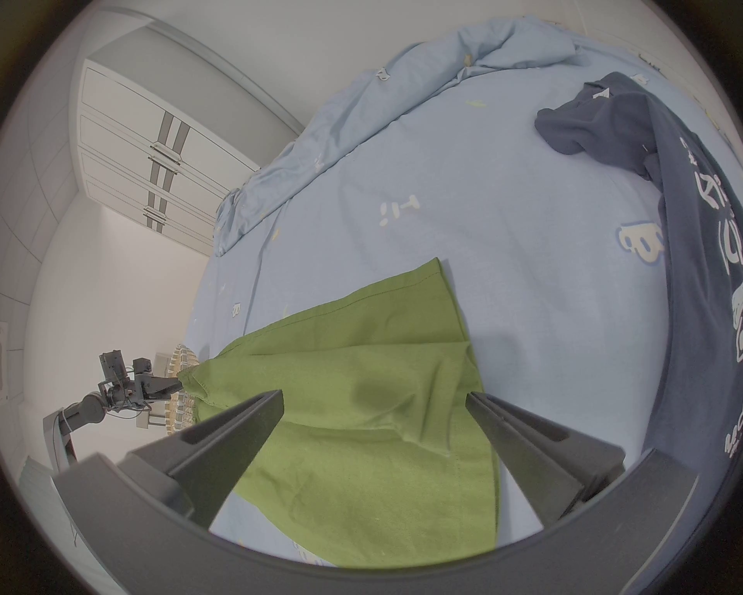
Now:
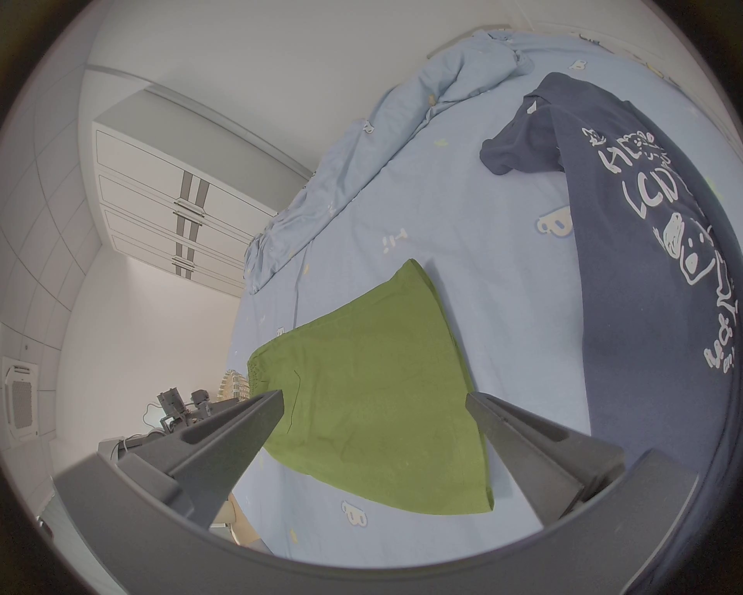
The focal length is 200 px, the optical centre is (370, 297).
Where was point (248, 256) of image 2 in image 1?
[220, 212]
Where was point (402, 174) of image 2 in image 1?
[419, 130]
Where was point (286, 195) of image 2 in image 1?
[273, 150]
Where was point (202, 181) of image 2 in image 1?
[183, 125]
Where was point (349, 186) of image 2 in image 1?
[345, 138]
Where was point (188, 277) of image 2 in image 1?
[159, 230]
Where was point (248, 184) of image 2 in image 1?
[233, 132]
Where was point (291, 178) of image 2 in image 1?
[283, 133]
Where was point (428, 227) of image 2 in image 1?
[454, 199]
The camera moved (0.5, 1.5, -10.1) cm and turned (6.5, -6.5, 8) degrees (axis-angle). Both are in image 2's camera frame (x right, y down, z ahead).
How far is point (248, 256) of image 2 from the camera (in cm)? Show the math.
Match in image 1: (220, 212)
Lens distortion: too large to triangulate
Estimated depth ≈ 105.0 cm
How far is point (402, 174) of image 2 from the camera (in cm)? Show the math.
Match in image 1: (419, 130)
Lens distortion: too large to triangulate
Estimated depth ≈ 37.0 cm
